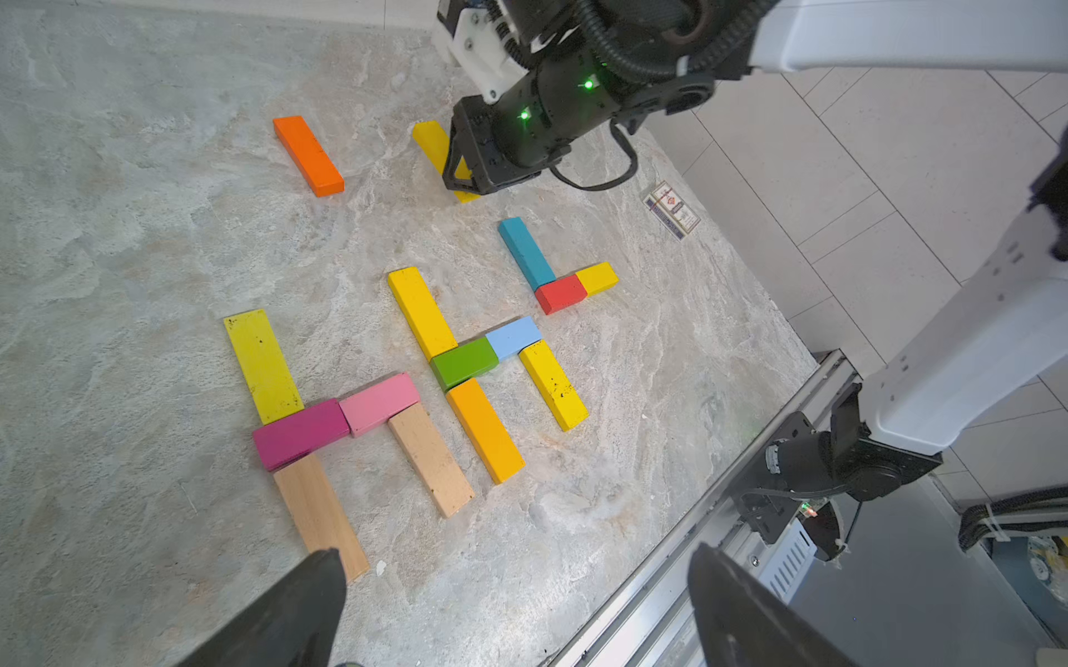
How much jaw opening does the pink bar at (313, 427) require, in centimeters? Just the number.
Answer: 3.0
